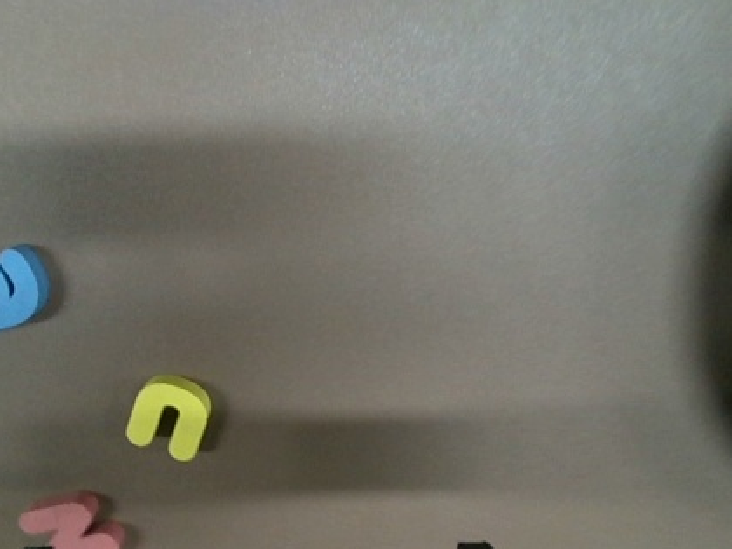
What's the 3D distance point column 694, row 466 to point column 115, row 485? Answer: 7.5 inches
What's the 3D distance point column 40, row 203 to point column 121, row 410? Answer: 2.8 inches
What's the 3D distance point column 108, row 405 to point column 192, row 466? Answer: 1.3 inches
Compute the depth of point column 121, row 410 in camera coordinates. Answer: 8.3 inches
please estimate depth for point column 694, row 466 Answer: 8.8 inches
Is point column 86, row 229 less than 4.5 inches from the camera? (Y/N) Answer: N
